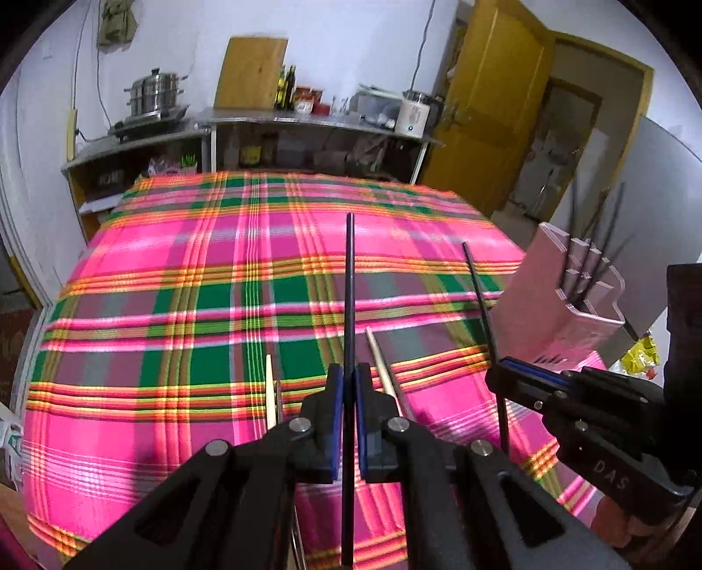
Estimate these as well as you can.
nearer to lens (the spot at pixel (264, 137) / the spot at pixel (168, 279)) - The spot at pixel (168, 279).
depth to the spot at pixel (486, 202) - 1736 mm.
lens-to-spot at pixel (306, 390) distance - 199 mm.
